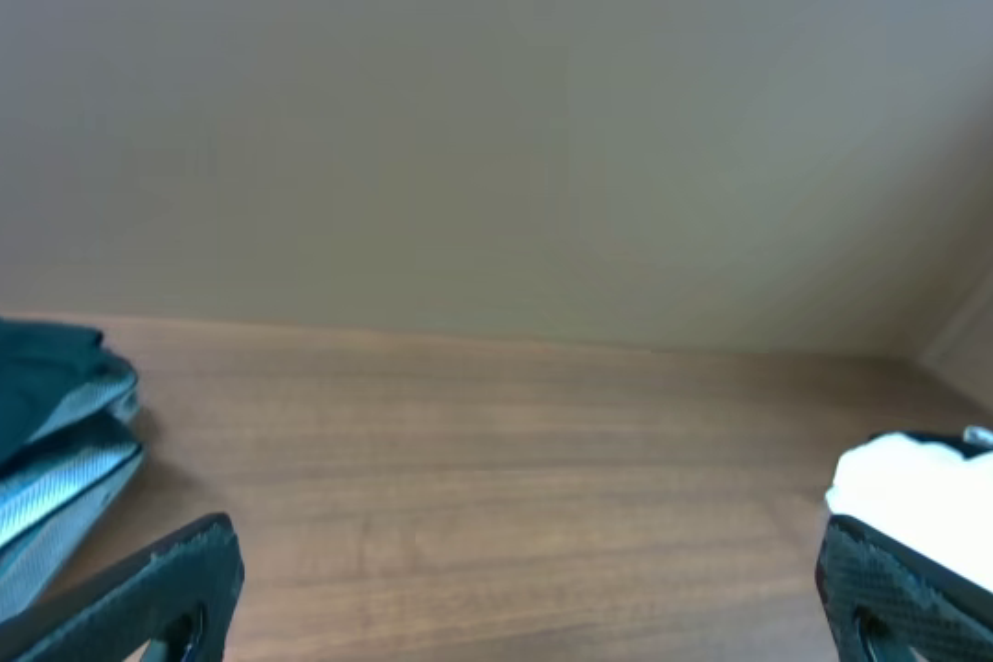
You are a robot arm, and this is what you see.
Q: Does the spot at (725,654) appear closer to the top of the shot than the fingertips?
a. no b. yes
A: a. no
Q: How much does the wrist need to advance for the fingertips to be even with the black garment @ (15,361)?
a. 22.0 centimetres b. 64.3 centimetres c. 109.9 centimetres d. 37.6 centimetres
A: a. 22.0 centimetres
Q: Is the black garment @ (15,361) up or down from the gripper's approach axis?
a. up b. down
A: b. down
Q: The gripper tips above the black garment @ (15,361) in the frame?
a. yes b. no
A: b. no
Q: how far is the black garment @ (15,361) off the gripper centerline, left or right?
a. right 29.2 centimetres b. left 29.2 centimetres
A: b. left 29.2 centimetres
